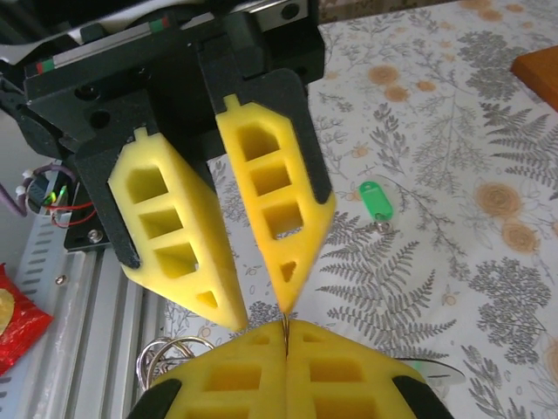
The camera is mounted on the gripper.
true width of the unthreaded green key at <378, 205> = 0.9in
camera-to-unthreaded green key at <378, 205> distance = 13.0in
